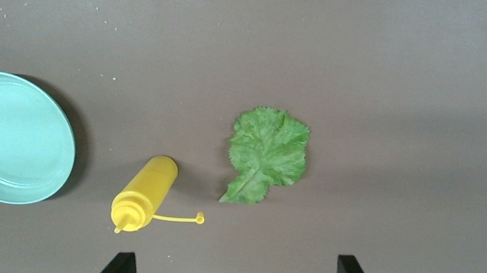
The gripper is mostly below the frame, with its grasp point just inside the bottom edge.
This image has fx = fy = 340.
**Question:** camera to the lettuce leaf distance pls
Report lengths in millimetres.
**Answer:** 498 mm

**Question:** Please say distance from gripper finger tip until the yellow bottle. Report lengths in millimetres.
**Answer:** 263 mm

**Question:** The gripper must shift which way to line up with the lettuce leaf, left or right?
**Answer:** right

